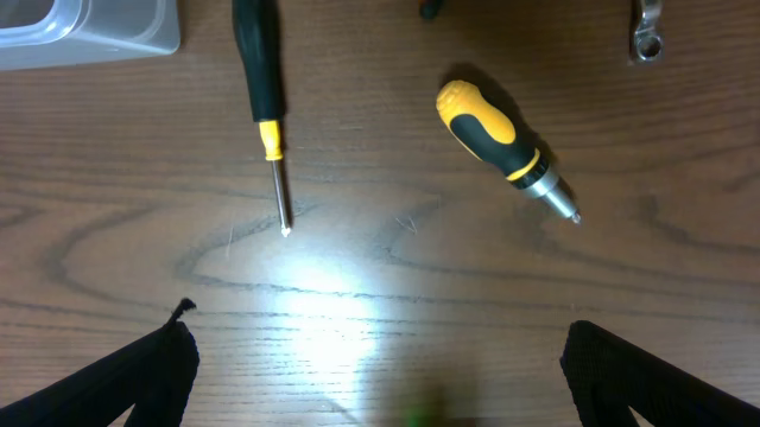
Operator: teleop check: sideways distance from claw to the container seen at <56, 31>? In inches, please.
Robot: Roughly 4.8 in left for the container seen at <56, 31>.
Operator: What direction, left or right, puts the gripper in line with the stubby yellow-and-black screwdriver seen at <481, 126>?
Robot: Right for the stubby yellow-and-black screwdriver seen at <481, 126>.
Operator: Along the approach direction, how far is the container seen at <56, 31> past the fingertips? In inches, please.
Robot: Approximately 3.5 in.
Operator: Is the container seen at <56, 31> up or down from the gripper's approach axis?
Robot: To aim directly at the container seen at <56, 31>, the end effector must shift, in its own frame, up.
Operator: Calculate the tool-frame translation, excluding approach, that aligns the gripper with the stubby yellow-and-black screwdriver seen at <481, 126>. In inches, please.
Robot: The in-plane displacement from the gripper axis to the stubby yellow-and-black screwdriver seen at <481, 126> amounts to 2.2 in right and 1.0 in up.
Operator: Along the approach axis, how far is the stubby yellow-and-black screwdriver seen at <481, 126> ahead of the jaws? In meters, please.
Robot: The stubby yellow-and-black screwdriver seen at <481, 126> is 0.139 m ahead.
